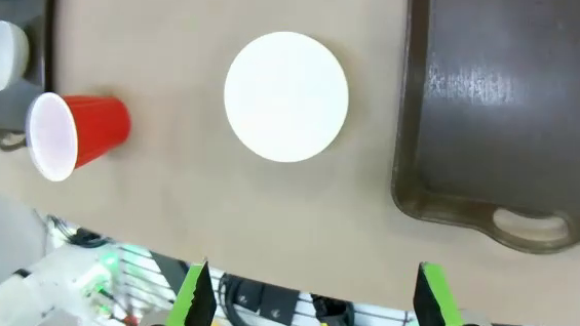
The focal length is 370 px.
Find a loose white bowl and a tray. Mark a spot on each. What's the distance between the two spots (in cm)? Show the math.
Loose white bowl: pixel (285, 96), depth ≈ 31.4 cm
Tray: pixel (510, 122), depth ≈ 30.3 cm
Difference in the image plane ≈ 20.5 cm
Depth difference = 31.4 − 30.3 = 1.1 cm
Straight-line distance = √(difference in the image plane² + depth difference²) = √(20.5² + 1.1²) = 20.5 cm
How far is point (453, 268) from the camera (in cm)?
35.9
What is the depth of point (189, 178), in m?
0.428
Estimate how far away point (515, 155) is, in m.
0.309
